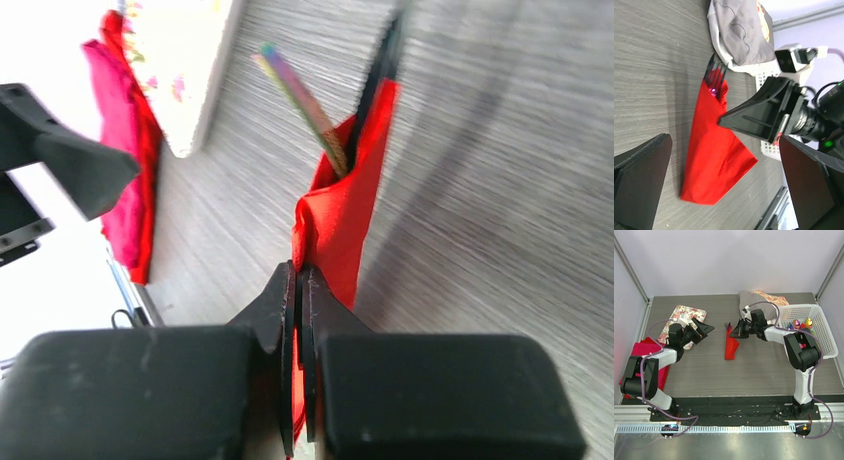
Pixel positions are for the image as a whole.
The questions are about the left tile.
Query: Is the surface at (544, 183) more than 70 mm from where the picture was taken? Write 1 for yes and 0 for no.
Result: 1
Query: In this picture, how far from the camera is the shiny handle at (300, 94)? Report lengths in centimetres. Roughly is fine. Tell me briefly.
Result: In this image, the depth of the shiny handle at (300, 94) is roughly 12 cm.
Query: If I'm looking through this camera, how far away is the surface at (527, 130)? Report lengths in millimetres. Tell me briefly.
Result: The camera sees the surface at (527, 130) at a depth of 135 mm.
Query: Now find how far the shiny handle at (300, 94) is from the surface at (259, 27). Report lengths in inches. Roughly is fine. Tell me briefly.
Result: The 3D distance between the surface at (259, 27) and the shiny handle at (300, 94) comes to 7 in.
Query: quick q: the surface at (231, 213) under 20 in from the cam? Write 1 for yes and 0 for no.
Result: 1
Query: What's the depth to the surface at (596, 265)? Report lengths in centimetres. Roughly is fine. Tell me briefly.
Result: The camera is separated from the surface at (596, 265) by 12 cm.
